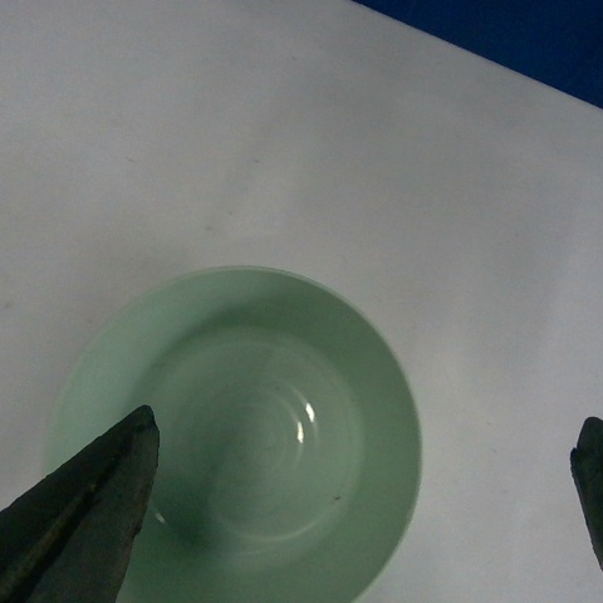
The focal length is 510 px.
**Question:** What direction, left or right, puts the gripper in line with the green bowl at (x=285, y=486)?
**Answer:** Left.

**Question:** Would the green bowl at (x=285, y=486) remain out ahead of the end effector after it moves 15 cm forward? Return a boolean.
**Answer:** False

